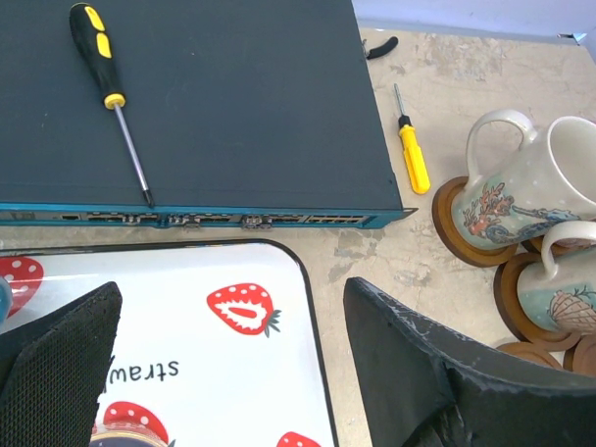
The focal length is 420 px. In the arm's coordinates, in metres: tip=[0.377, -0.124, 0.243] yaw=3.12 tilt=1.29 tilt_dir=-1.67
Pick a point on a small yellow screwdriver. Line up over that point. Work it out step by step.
Small yellow screwdriver: pixel (414, 158)
Spot straight below the gripper: (175, 360)
Error right in the image: about 0.250 m
Error up in the image: about 0.227 m
Image right, in the arm's axes = (cos(yaw), sin(yaw)) = (cos(3.12), sin(3.12)) = (-1.000, 0.022)
Image up, in the arm's axes = (-sin(yaw), cos(yaw)) = (-0.022, -1.000)
Move = error right * image right + error up * image up = 0.250 * (-1.000, 0.022) + 0.227 * (-0.022, -1.000) = (-0.255, -0.222) m
Goal = tip + move = (0.377, -0.124) + (-0.255, -0.222) = (0.122, -0.346) m
Length of the move = sqrt((-0.255)^2 + (-0.222)^2) = 0.338 m
Lined up before moving (within 0.02 m)? 0.338 >= 0.02, so no
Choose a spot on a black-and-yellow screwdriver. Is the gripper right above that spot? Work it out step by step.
Black-and-yellow screwdriver: pixel (87, 27)
Spot straight below the gripper: (175, 360)
Error right in the image: about -0.106 m
Error up in the image: about 0.265 m
Image right, in the arm's axes = (cos(yaw), sin(yaw)) = (cos(3.12), sin(3.12)) = (-1.000, 0.022)
Image up, in the arm's axes = (-sin(yaw), cos(yaw)) = (-0.022, -1.000)
Move = error right * image right + error up * image up = -0.106 * (-1.000, 0.022) + 0.265 * (-0.022, -1.000) = (0.100, -0.267) m
Goal = tip + move = (0.377, -0.124) + (0.100, -0.267) = (0.477, -0.391) m
Length of the move = sqrt(0.100^2 + (-0.267)^2) = 0.285 m
Lined up (within 0.02 m)? 0.285 >= 0.02, so no
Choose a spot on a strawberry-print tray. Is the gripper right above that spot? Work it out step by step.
Strawberry-print tray: pixel (218, 375)
Spot straight below the gripper: (175, 360)
Error right in the image: about 0.036 m
Error up in the image: about -0.011 m
Image right, in the arm's axes = (cos(yaw), sin(yaw)) = (cos(3.12), sin(3.12)) = (-1.000, 0.022)
Image up, in the arm's axes = (-sin(yaw), cos(yaw)) = (-0.022, -1.000)
Move = error right * image right + error up * image up = 0.036 * (-1.000, 0.022) + (-0.011) * (-0.022, -1.000) = (-0.036, 0.012) m
Goal = tip + move = (0.377, -0.124) + (-0.036, 0.012) = (0.341, -0.112) m
Length of the move = sqrt((-0.036)^2 + 0.012^2) = 0.038 m
Lined up (within 0.02 m)? 0.038 >= 0.02, so no
